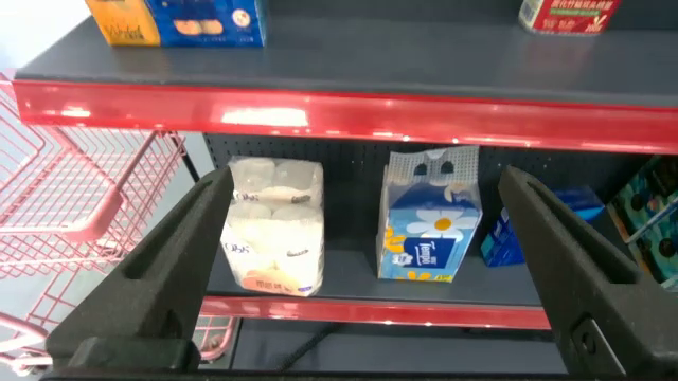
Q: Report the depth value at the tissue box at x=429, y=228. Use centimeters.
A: 51.6 centimeters
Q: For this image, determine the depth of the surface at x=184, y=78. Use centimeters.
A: 31.3 centimeters
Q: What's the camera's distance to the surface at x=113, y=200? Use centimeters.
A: 50.6 centimeters
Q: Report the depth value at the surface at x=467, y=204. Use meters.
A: 0.495 meters
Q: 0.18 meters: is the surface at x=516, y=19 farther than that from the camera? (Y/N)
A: Y
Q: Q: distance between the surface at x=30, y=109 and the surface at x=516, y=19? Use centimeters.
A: 51.4 centimeters
